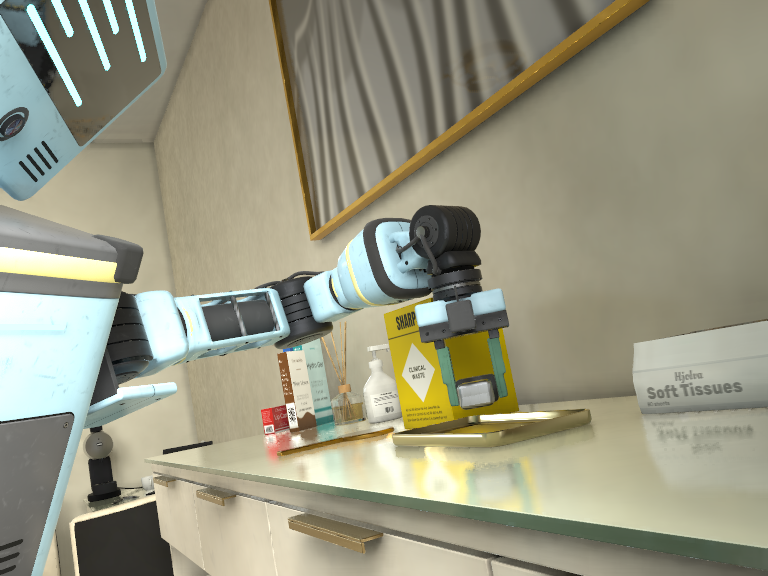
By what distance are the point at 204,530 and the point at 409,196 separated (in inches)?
31.15

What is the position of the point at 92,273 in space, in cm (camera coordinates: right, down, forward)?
(-27.3, -1.4, 66.5)

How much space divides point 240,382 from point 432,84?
6.240 feet

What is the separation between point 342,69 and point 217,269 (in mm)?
1574

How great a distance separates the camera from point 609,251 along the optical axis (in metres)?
1.045

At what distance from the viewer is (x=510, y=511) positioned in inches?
16.41

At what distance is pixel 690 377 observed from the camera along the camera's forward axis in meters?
0.715

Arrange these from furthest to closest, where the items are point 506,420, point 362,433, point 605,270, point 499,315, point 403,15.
point 403,15 → point 362,433 → point 605,270 → point 506,420 → point 499,315

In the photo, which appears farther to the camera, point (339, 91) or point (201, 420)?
point (201, 420)

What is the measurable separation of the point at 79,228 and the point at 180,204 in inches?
25.48

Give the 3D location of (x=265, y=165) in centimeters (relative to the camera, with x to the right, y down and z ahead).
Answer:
(-39.9, -41.2, 238.9)

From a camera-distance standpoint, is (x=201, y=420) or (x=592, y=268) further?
(x=201, y=420)

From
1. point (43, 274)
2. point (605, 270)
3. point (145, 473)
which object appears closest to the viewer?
point (43, 274)

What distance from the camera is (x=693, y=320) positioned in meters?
0.927

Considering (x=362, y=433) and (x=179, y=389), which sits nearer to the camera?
(x=362, y=433)

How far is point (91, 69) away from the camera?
26.33 inches

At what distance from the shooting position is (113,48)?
67.4 centimetres

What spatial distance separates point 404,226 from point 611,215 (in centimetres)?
30.8

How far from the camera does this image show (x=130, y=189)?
401.2 cm

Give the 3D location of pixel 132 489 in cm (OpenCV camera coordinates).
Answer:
(-128.6, 103.1, 363.3)

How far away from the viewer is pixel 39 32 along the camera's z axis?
56.0 cm

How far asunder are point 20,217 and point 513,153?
2.621 ft

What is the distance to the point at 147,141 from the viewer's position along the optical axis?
13.428 ft
